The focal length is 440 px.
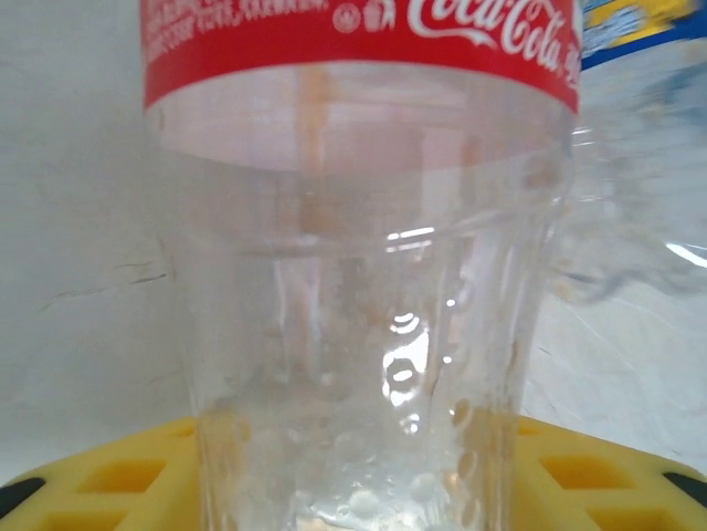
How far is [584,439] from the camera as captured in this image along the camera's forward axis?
7.3cm

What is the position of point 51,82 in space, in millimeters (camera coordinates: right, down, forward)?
(-78, -48, 113)

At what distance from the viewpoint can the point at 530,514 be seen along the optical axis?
63 mm

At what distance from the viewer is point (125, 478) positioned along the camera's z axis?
2.76 inches

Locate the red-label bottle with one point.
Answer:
(365, 278)

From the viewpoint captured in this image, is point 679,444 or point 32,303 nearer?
point 32,303

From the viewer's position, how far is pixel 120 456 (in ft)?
0.227

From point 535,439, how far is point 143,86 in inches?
5.02

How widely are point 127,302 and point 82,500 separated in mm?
67

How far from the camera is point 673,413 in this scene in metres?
0.178

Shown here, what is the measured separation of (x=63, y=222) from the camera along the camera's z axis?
11.2 cm

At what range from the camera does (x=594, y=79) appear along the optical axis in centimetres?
11.7

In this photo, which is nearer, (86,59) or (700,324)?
(86,59)

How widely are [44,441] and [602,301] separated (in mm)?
189

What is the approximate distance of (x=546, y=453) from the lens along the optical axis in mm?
69

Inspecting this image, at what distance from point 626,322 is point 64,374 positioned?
0.640 feet

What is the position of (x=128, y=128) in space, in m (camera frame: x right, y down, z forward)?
(-0.060, -0.038, 0.118)
